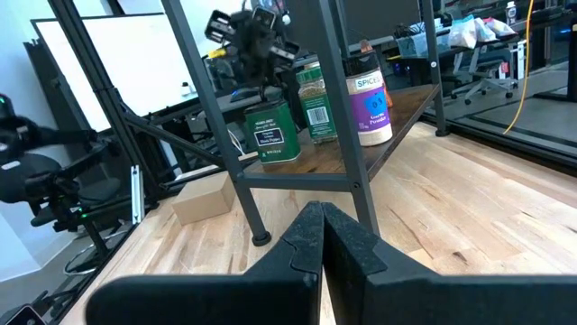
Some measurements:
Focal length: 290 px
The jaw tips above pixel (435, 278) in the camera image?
Yes.

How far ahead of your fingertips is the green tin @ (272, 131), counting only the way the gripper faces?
~31.1 cm.

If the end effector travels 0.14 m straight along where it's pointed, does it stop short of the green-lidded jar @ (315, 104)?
Yes.

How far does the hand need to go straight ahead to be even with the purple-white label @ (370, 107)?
~25.8 cm.

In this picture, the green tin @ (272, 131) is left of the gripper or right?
Left.

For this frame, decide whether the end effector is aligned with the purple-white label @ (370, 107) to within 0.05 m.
No.

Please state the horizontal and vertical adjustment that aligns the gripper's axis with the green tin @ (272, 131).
Left: 4.2 cm, down: 4.8 cm.

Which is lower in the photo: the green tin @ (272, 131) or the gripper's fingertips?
The gripper's fingertips.

